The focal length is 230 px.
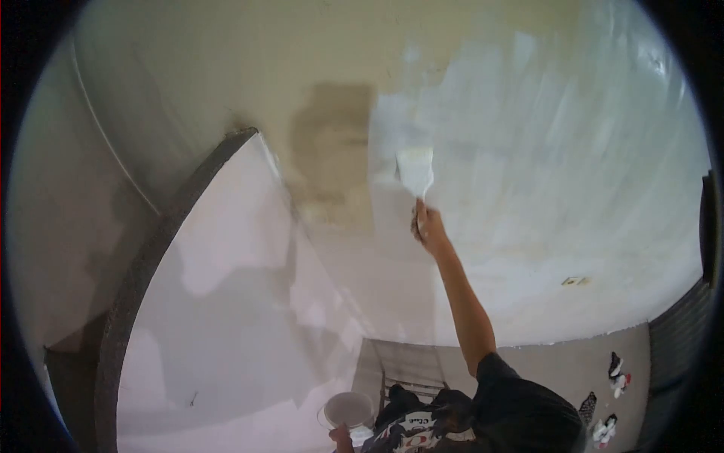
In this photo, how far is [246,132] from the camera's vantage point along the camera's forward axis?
20.69 inches

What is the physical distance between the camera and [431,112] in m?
0.42

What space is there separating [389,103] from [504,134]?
0.862ft

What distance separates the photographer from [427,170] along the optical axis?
19.48 inches

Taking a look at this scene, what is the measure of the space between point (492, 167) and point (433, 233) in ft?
0.78

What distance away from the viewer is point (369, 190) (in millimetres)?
652

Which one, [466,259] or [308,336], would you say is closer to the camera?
[466,259]

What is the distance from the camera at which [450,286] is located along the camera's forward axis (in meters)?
0.42

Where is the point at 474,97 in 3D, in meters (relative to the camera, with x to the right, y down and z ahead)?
(0.223, -0.266, 0.370)

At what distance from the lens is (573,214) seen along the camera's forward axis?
0.51 metres

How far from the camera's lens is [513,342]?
1.68 m

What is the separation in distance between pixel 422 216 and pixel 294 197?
1.407 feet

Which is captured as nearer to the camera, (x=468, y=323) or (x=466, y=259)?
(x=468, y=323)

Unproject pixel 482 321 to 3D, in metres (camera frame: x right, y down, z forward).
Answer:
(0.224, 0.171, 0.371)

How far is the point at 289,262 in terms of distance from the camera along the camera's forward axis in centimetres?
77.0

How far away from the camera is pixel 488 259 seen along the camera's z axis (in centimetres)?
75.7

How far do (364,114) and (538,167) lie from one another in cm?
44.7

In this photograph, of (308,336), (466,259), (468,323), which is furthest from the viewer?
(308,336)

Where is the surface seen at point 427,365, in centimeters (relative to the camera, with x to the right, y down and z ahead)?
(60.7, 125.5, 184.6)

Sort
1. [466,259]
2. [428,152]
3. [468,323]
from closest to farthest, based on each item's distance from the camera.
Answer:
[468,323], [428,152], [466,259]

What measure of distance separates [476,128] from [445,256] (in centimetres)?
28.3

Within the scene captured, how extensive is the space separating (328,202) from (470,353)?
1.847ft
